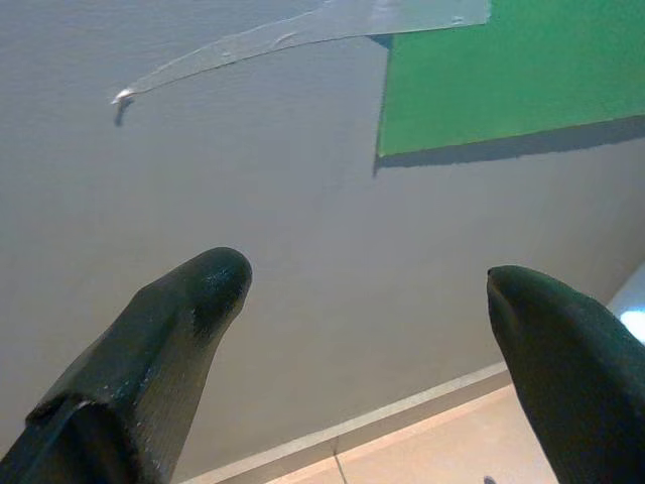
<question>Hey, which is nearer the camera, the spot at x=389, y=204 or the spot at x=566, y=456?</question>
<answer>spot at x=566, y=456</answer>
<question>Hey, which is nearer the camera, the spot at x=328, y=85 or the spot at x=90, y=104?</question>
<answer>spot at x=90, y=104</answer>
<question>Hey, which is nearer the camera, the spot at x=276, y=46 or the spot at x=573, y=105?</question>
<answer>spot at x=276, y=46</answer>
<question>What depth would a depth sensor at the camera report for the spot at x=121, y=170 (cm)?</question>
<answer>25.8</answer>
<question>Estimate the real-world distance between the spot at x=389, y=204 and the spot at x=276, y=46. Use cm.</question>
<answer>17.1</answer>
